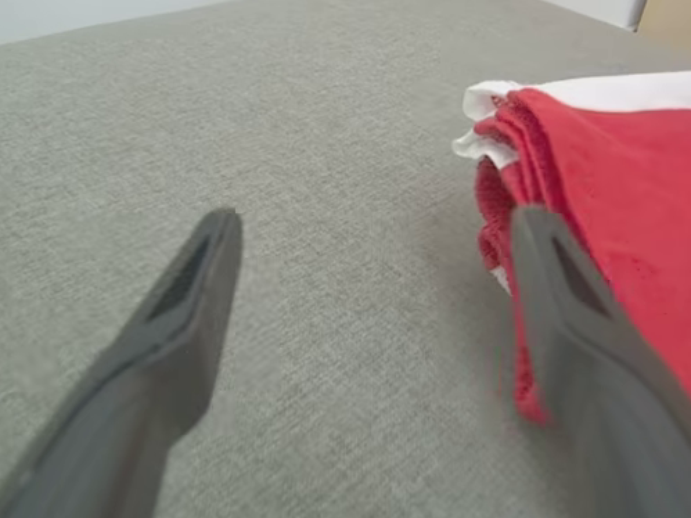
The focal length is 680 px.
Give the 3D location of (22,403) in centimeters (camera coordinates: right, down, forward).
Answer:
(-7.9, 3.5, 16.7)

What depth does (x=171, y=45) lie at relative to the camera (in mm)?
352

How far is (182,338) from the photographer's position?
84 mm

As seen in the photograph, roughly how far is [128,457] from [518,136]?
0.152 m

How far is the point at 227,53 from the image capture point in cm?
34.5

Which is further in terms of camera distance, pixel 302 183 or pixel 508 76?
pixel 508 76

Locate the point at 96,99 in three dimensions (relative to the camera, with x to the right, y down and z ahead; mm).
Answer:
(-110, -71, 292)

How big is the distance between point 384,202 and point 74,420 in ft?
0.611

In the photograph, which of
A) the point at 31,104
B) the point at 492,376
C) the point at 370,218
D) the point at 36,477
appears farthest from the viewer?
the point at 31,104

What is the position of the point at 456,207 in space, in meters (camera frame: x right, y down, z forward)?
(0.042, -0.020, 0.253)

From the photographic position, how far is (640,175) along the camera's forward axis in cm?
20.3

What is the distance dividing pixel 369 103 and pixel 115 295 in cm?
16.0

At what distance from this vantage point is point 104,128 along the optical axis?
0.892ft

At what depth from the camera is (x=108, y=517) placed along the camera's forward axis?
0.069 meters

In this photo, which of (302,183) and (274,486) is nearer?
(274,486)

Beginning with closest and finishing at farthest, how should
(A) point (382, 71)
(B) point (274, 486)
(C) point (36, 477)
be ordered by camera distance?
1. (C) point (36, 477)
2. (B) point (274, 486)
3. (A) point (382, 71)

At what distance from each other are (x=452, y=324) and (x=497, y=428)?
0.037 m

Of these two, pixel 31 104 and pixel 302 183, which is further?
pixel 31 104

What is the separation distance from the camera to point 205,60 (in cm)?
33.7

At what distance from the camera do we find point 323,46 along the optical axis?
0.363 m

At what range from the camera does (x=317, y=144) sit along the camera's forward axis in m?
0.275

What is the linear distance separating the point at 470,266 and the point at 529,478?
0.252 ft

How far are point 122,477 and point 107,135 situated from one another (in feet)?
0.727
